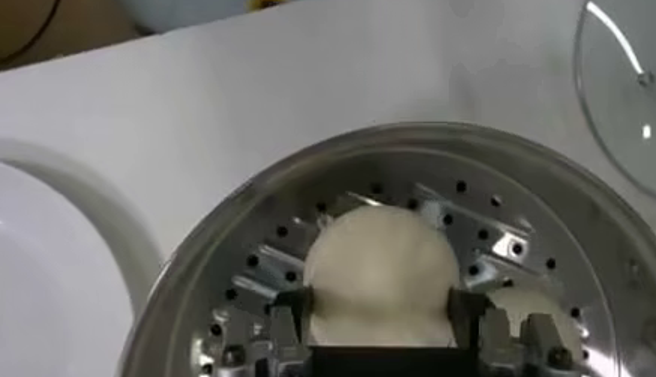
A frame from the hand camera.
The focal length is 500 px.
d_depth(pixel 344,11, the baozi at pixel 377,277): 23.1 centimetres
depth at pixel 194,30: 44.9 centimetres
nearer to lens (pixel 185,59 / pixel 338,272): pixel 338,272
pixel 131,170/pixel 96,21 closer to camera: pixel 131,170
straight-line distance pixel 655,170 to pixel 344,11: 34.6 centimetres
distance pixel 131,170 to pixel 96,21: 91.9 centimetres
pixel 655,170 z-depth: 47.9 centimetres
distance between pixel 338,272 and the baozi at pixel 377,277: 1.9 centimetres
